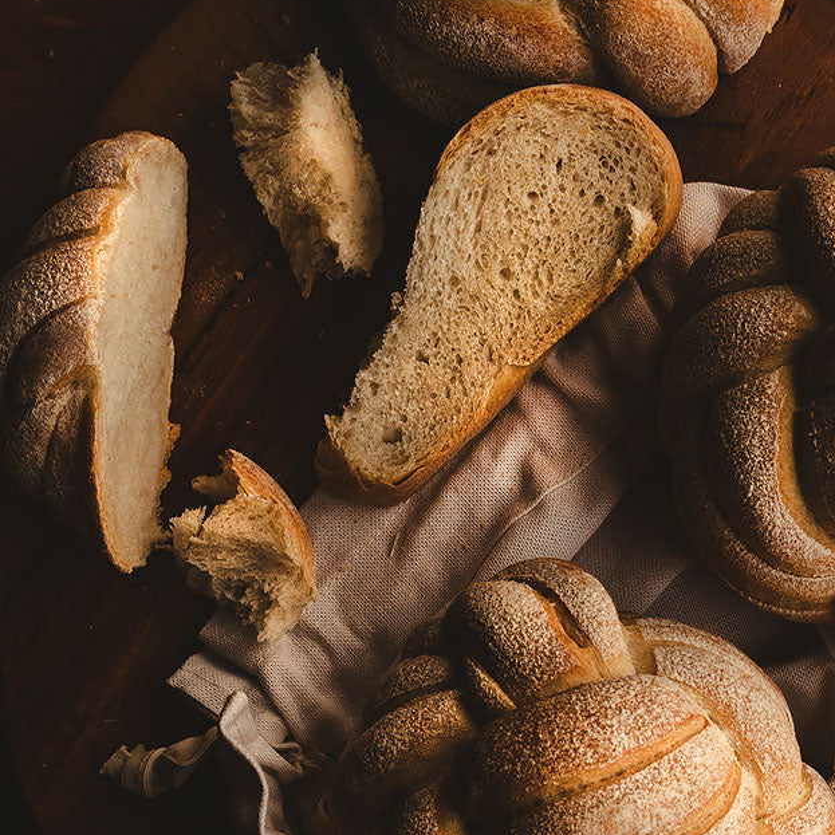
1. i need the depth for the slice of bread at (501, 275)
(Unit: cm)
47.2 cm
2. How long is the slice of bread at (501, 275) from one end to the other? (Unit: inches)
5.3 in
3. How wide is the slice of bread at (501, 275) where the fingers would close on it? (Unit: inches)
2.0 in
